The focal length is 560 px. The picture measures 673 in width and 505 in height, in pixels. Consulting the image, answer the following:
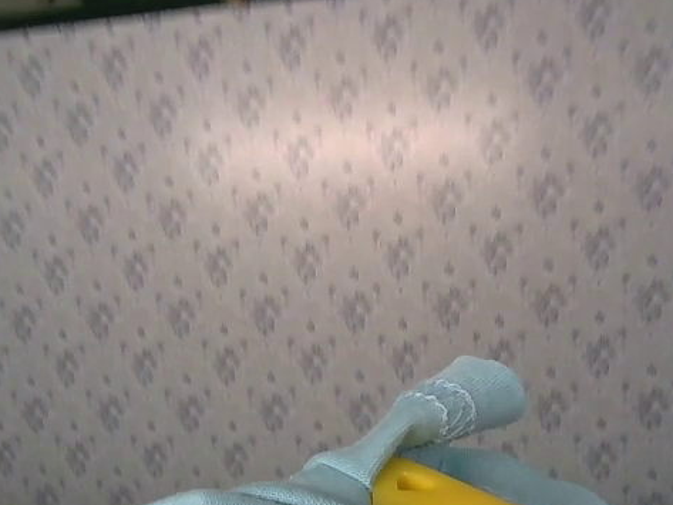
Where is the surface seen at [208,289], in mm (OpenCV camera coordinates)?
(-164, 48, 721)

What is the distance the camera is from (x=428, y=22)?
0.646 m

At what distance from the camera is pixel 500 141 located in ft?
2.104

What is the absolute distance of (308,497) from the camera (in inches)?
2.97

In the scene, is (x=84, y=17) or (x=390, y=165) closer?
(x=390, y=165)

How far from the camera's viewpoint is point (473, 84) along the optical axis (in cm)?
64.2

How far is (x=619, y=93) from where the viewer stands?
2.010ft

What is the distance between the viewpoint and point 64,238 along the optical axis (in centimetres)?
75.3

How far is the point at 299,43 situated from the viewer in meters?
0.676

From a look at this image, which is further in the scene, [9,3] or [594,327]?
[9,3]

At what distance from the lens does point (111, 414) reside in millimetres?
761

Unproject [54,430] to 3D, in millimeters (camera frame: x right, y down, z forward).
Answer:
(-394, 249, 779)

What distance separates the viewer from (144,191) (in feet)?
2.387

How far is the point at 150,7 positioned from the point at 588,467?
3558 millimetres

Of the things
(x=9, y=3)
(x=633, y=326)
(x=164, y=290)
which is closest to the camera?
(x=633, y=326)

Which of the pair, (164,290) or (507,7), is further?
(164,290)

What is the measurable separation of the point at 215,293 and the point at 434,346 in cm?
28.6

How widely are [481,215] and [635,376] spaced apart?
263 millimetres

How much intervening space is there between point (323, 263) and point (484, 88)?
0.918ft

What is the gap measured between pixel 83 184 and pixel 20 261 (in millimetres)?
143

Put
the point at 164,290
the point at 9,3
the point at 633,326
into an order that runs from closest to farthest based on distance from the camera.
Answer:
the point at 633,326
the point at 164,290
the point at 9,3

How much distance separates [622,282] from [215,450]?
0.555m

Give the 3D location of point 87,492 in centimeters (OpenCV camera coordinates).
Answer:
(-35.0, 33.9, 77.7)
